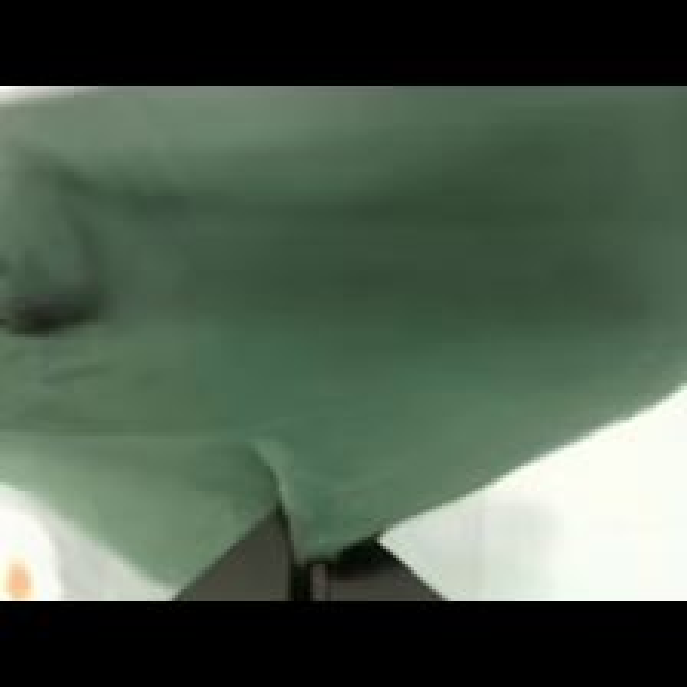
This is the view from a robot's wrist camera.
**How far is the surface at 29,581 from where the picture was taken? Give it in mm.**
595 mm.

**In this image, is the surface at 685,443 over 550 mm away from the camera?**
No.

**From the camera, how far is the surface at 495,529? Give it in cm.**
35.8 cm.

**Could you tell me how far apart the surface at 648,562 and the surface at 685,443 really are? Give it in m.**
0.058 m.

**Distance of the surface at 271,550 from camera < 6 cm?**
No.

